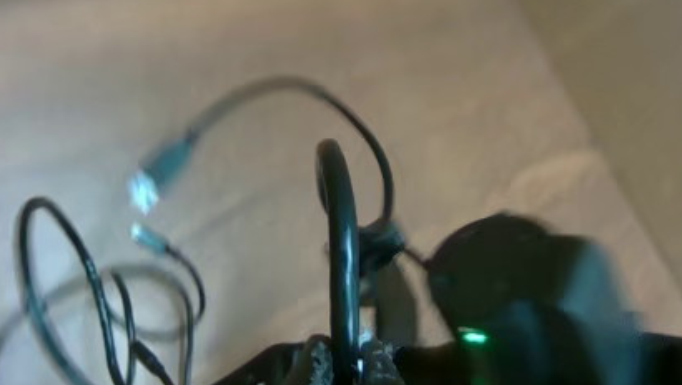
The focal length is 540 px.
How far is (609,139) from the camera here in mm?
879

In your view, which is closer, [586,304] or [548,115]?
[586,304]

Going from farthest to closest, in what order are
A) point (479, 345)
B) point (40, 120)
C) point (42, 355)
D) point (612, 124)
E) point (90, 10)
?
point (612, 124) > point (90, 10) > point (40, 120) > point (42, 355) > point (479, 345)

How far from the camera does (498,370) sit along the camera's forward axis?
0.738 feet

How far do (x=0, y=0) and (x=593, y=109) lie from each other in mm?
829

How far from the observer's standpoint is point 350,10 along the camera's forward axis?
0.71 m

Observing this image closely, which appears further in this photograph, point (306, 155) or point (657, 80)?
point (657, 80)

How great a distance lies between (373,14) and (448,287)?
1.917ft

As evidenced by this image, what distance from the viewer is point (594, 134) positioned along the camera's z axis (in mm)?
895

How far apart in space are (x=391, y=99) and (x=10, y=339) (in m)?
0.48

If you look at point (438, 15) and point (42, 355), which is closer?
point (42, 355)

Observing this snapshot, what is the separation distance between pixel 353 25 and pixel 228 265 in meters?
0.37

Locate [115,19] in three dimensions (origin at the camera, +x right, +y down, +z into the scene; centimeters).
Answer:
(-22.6, -17.4, 54.1)

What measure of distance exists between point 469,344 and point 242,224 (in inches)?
13.75

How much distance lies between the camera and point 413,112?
0.71 m

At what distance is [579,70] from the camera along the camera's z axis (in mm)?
876

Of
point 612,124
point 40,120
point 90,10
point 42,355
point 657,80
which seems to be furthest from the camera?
point 612,124

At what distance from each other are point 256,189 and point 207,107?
99mm

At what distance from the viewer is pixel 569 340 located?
20.1cm

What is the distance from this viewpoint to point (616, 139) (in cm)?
87.0

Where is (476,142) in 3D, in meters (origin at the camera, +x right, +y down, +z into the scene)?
(0.190, -0.070, 0.751)

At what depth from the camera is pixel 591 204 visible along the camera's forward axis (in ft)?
2.75

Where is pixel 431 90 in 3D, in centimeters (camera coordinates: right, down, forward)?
(12.5, -14.0, 73.9)
